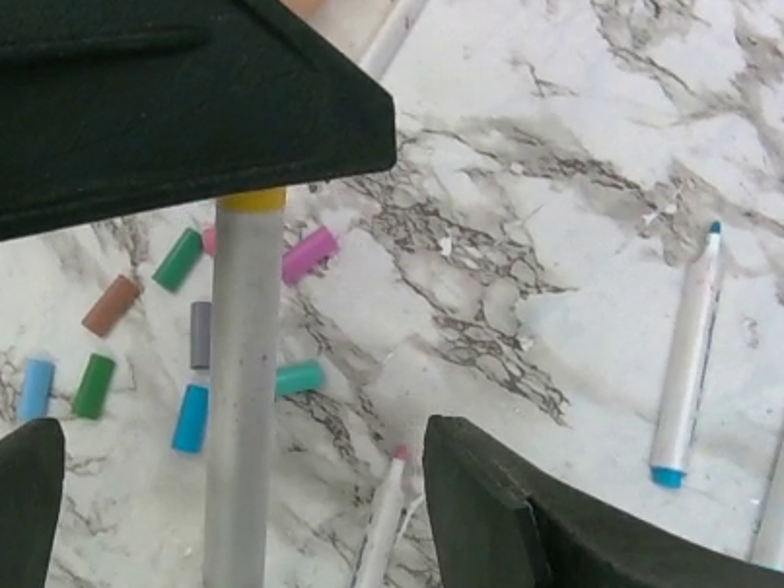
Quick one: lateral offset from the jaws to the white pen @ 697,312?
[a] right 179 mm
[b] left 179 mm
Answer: a
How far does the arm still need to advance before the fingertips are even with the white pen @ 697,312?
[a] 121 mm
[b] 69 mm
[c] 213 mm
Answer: a
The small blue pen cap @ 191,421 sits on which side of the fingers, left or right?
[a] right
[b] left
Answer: b
